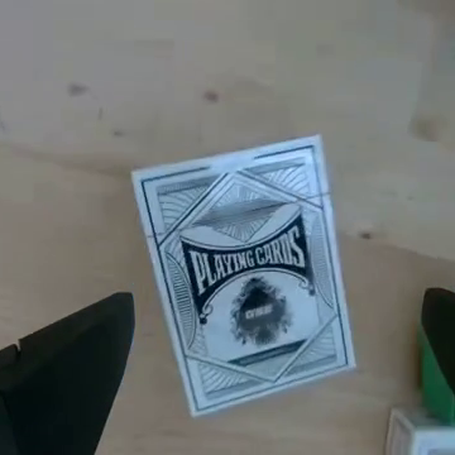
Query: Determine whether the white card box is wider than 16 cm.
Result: no
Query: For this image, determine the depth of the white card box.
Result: approx. 14.5 cm
